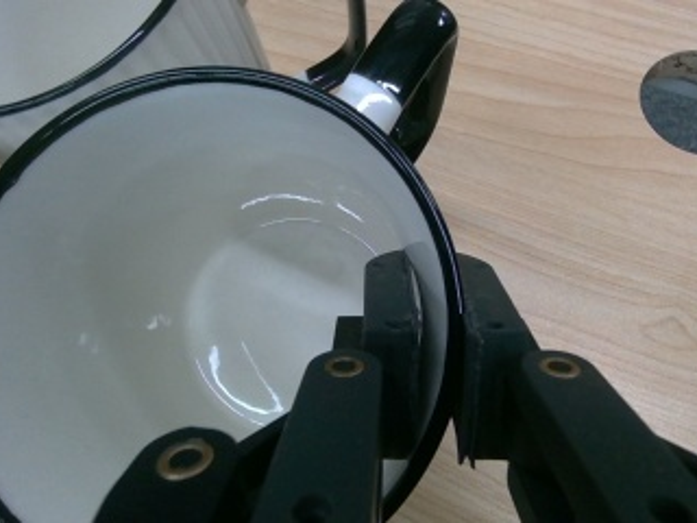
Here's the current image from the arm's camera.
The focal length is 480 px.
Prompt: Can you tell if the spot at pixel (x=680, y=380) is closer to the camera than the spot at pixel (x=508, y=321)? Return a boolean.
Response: False

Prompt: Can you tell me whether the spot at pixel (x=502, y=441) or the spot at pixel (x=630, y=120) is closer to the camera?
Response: The spot at pixel (x=502, y=441)

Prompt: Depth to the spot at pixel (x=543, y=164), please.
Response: 18.4 centimeters

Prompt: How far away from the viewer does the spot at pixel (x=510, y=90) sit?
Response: 19.5 centimeters

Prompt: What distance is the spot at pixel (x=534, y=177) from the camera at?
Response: 18.3 centimeters

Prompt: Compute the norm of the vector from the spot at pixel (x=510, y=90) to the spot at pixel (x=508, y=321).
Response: 15.1 centimeters

